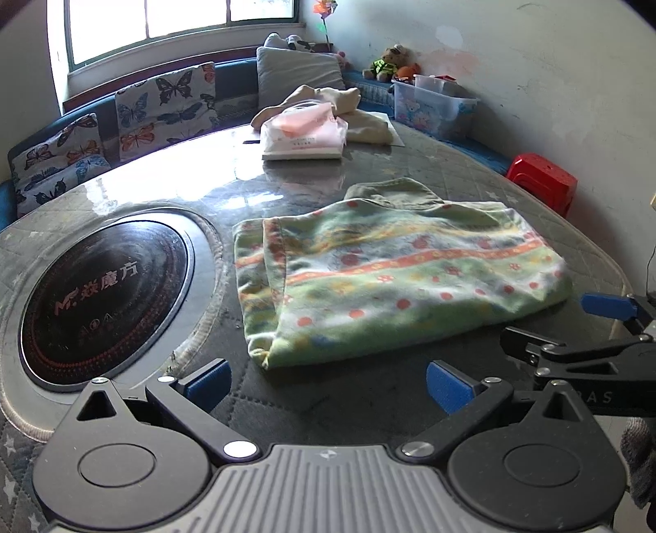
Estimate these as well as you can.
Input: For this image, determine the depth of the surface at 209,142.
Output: Looking through the camera, the surface at 209,142 is about 50 centimetres away.
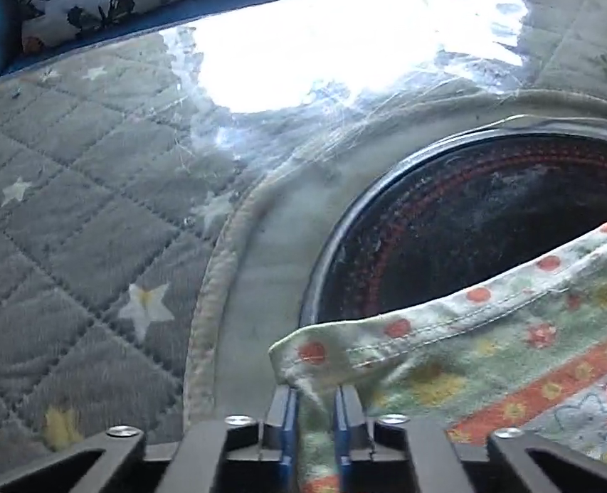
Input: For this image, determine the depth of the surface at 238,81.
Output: Looking through the camera, the surface at 238,81 is about 32 centimetres away.
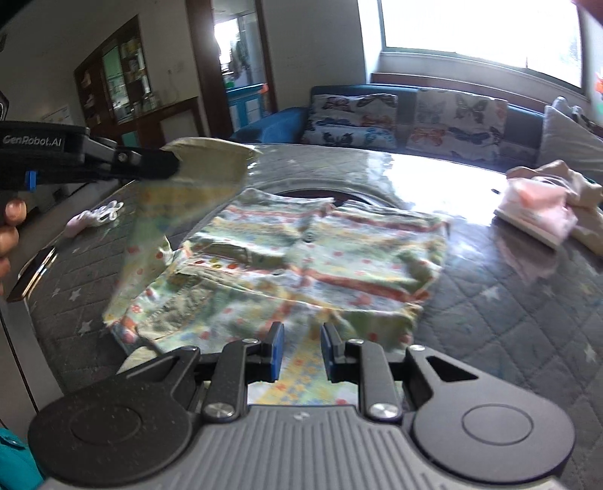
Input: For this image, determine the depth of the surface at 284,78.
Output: Looking through the camera, the surface at 284,78 is about 194 centimetres away.
